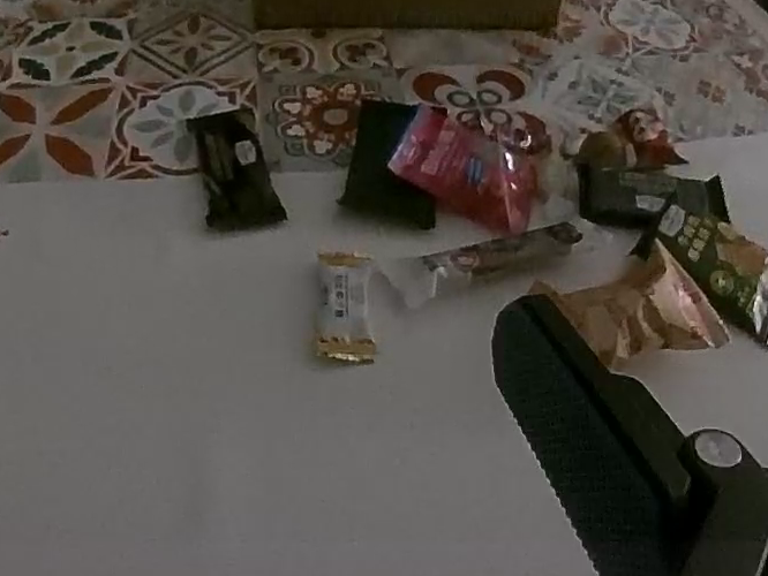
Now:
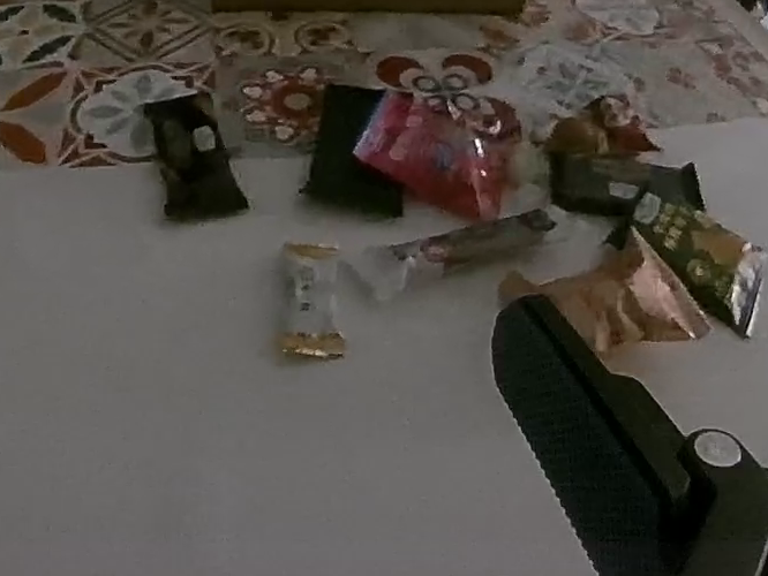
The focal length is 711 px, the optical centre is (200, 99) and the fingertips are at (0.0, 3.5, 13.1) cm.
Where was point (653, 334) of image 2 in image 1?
[672, 342]
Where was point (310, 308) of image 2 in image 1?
[344, 314]
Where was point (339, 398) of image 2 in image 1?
[366, 400]
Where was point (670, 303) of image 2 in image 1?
[690, 312]
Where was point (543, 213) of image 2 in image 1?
[571, 226]
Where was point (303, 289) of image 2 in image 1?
[338, 296]
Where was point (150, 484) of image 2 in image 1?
[182, 481]
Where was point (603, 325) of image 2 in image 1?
[624, 333]
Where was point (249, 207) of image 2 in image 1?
[287, 218]
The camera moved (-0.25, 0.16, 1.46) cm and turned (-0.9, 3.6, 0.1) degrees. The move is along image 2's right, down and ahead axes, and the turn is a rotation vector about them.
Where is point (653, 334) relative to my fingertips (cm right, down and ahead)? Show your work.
In image 1: (672, 342)
Lens distortion: too large to triangulate
Depth by eye ≈ 22.8 cm
Right of the camera ≈ 17.9 cm
Down from the camera ≈ 9.3 cm
From the fingertips = (right, down, depth) − fingertips = (17.9, 9.3, 22.8) − (0.0, 3.5, 13.1) = (17.9, 5.8, 9.7) cm
Would the fingertips close on that exact spot? no
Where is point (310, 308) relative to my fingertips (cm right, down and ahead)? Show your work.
In image 1: (344, 314)
Lens distortion: too large to triangulate
Depth by eye ≈ 28.3 cm
Right of the camera ≈ 4.6 cm
Down from the camera ≈ 8.7 cm
From the fingertips = (right, down, depth) − fingertips = (4.6, 8.7, 28.3) − (0.0, 3.5, 13.1) = (4.6, 5.2, 15.2) cm
Would the fingertips close on that exact spot? no
